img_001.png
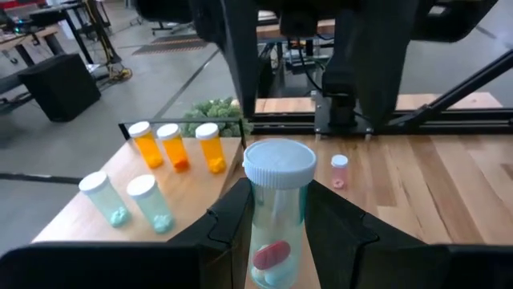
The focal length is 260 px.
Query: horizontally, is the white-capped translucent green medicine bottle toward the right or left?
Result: left
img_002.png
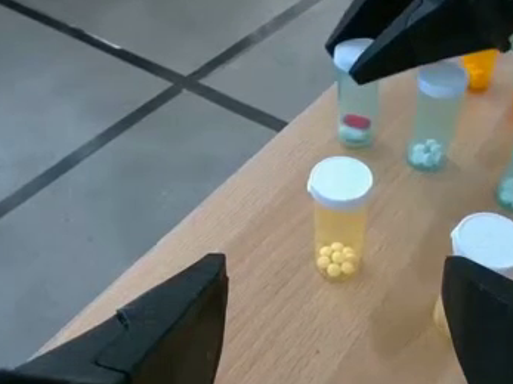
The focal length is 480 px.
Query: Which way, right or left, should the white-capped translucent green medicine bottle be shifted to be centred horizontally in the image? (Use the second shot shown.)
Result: left
